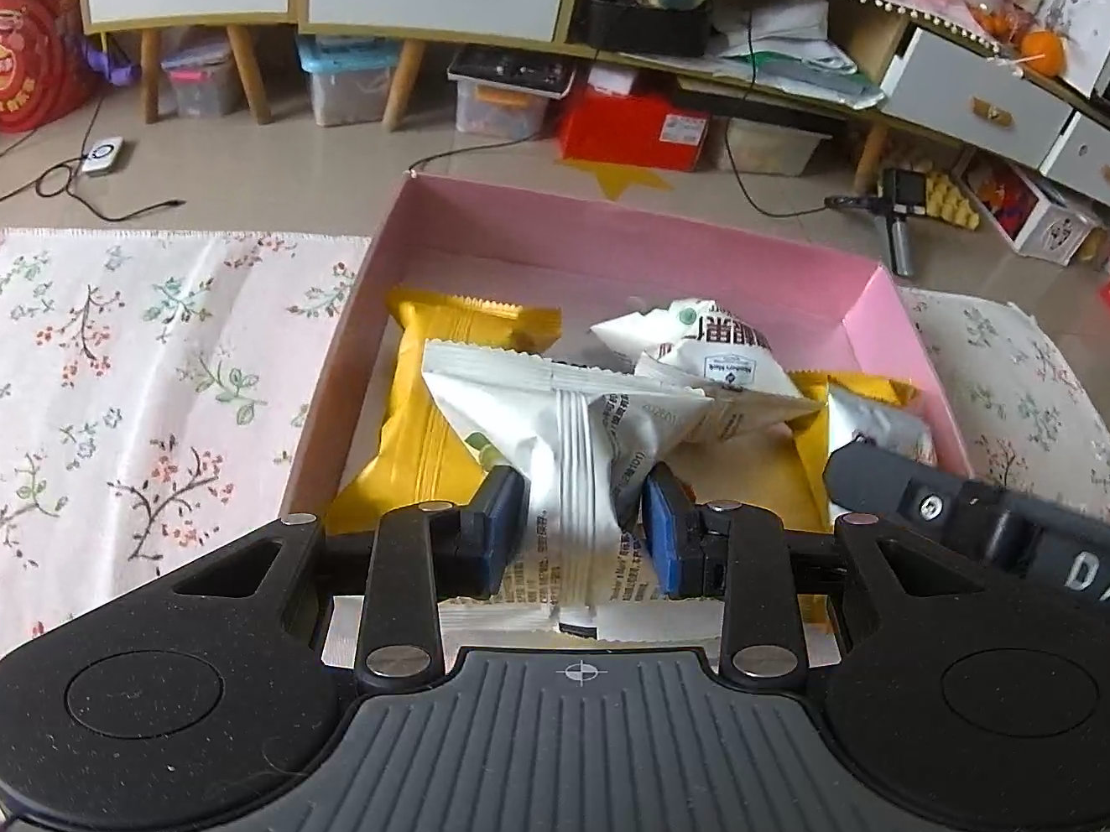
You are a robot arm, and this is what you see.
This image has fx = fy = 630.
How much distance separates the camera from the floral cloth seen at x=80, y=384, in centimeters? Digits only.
20.8
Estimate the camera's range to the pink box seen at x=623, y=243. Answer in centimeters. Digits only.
30.8
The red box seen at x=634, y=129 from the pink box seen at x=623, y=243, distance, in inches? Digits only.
28.2
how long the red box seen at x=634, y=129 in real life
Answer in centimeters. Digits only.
23.8
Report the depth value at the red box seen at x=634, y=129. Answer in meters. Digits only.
0.968
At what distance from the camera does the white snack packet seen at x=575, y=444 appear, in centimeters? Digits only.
13.0
